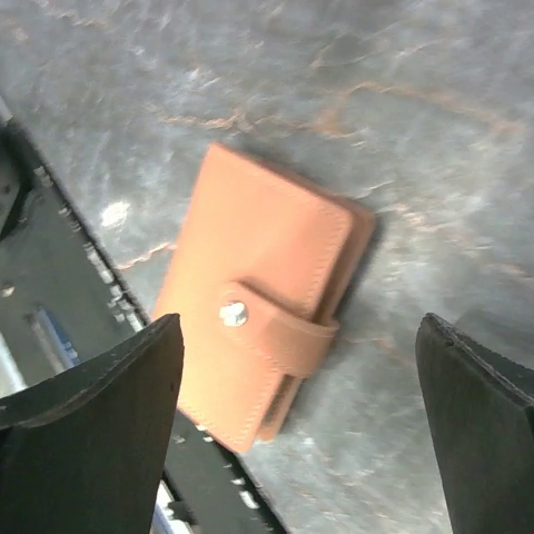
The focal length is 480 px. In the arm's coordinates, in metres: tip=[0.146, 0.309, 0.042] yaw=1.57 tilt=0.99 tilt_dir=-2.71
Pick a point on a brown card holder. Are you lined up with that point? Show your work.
Brown card holder: at (276, 236)
Where the gripper would land if lowered straight down: (354, 311)
Error right in the image ≈ -0.020 m
Error up in the image ≈ 0.028 m
Image right, in the arm's axes = (cos(yaw), sin(yaw)) = (cos(1.57), sin(1.57)) = (0.001, 1.000)
Image up, in the arm's axes = (-sin(yaw), cos(yaw)) = (-1.000, 0.001)
Move = error right × image right + error up × image up = -0.020 × (0.001, 1.000) + 0.028 × (-1.000, 0.001) = (-0.028, -0.020) m
Goal = tip + move = (0.146, 0.309) + (-0.028, -0.020) = (0.118, 0.289) m
Length of the move = √((-0.028)² + (-0.020)²) = 0.034 m
Lined up (within 0.02 m)? 0.034 ≥ 0.02, so no
